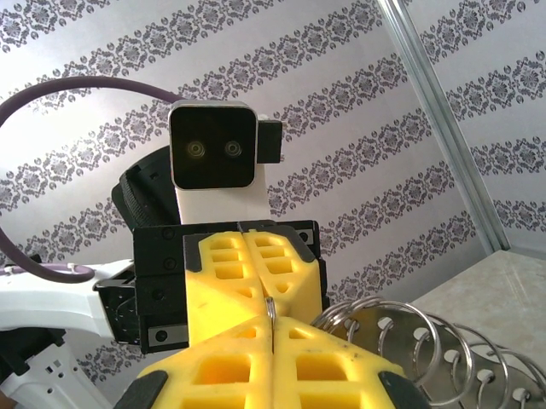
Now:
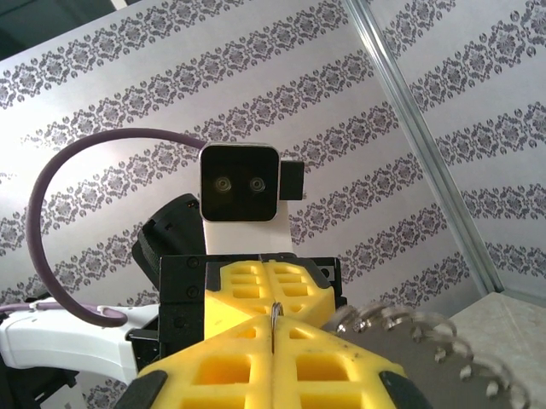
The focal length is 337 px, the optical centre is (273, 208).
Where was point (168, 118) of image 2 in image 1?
[165, 71]
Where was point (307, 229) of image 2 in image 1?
[312, 188]
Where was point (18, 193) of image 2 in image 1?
[10, 152]
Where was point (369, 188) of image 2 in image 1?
[376, 145]
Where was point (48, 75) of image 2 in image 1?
[34, 23]
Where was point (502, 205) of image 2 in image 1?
[515, 159]
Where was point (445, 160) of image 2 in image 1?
[455, 115]
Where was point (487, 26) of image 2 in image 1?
out of view
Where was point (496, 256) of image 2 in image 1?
[504, 214]
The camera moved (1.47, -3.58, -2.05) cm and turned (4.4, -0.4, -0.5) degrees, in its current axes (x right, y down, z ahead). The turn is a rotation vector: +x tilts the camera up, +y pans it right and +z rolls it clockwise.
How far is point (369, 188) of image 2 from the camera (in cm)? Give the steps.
Same point in image 1: (376, 145)
Lens distortion: small
Without the rotation = (376, 145) rotated by (-4.4, 0.4, 0.5) degrees = (378, 172)
Parallax in y = 172 - 188 = -16 px
Pixels from centre = 172 - 208 = -36 px
Depth = (focal length * move down - pixels from centre * move ahead) / parallax = (337 * (-3.58) - (-36) * (-2.05)) / (-16) = (-1206.46 - 73.8) / (-16) = -1280.26 / (-16) = 80.0 cm
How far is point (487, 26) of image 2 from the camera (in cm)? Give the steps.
Same point in image 1: out of view, so can't triangulate
Depth by eye ~ 52.7 cm
